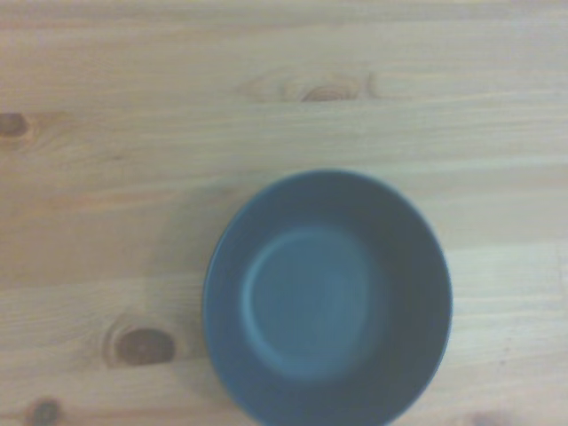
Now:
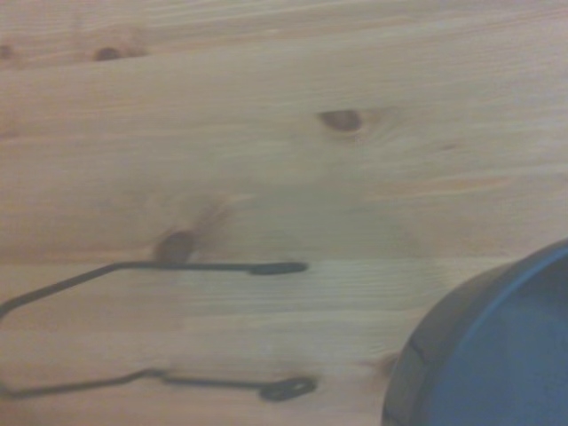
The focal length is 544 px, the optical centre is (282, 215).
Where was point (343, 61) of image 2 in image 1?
[4, 62]
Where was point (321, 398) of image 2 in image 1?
out of view
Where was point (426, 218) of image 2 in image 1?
[98, 229]
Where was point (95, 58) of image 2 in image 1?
out of view
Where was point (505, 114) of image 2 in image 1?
[173, 126]
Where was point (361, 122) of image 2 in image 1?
[27, 127]
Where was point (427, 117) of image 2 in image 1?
[97, 126]
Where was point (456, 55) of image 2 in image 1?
[125, 66]
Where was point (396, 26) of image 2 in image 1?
[62, 31]
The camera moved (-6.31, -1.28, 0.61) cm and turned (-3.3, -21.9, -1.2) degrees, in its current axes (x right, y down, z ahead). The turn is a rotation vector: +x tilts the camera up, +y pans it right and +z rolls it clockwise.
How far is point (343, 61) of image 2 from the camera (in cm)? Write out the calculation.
Same point in image 1: (4, 62)
Lens distortion: small
With the camera's turn undone = (4, 62) rotated by (3.3, 21.9, 1.2) degrees = (234, 42)
Disparity in x = 234 - 343 = -109 px
Pixels from centre = 234 - 282 = -48 px
Depth = (focal length * move right - pixels from centre * move ahead) / disparity = (544 * (-6.31) - (-48) * 0.61) / (-109) = (-3432.64 - (-29.28)) / (-109) = -3403.36 / (-109) = 31.2 cm
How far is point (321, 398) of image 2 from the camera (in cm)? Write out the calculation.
Same point in image 1: out of view, so can't triangulate
Estimated depth: about 32.3 cm
